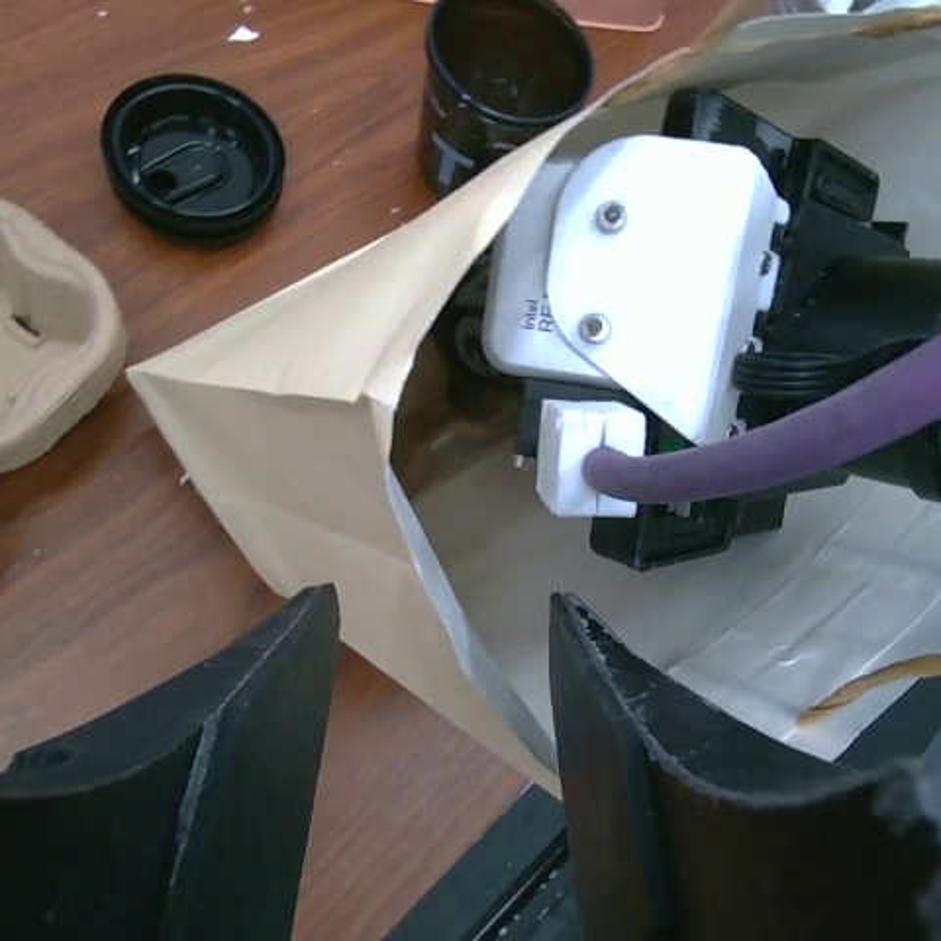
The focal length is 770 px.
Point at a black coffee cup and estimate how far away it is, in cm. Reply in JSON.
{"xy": [506, 59], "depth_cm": 42.9}
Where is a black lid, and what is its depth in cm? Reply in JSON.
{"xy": [193, 151], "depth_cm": 40.6}
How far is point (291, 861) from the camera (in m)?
0.111
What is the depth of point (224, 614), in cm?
36.5
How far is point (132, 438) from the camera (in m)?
0.375
